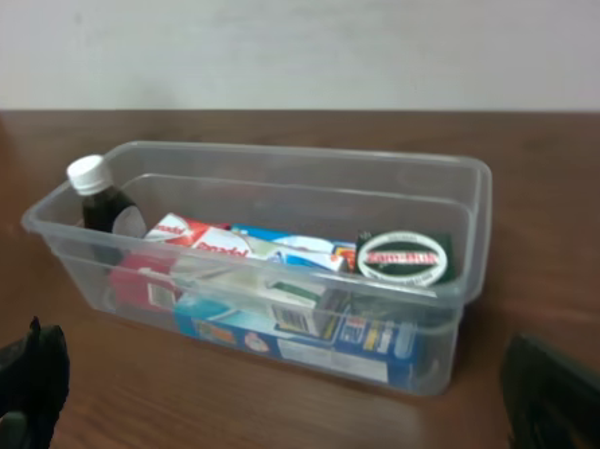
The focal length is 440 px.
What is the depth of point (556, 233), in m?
0.358
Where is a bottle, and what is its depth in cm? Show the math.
Location: (109, 211)
Endpoints: (83, 216), (120, 190)
Size in the image = √((120 - 83)² + (216 - 190)²) = 45 px
True size ≈ 3.5 cm
Distance = focal length · true size / size in the image = 440 · 3.5 / 45 = 34.2 cm
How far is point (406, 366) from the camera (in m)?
0.244
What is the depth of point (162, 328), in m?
0.341
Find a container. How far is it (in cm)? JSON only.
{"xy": [319, 192], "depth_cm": 35.8}
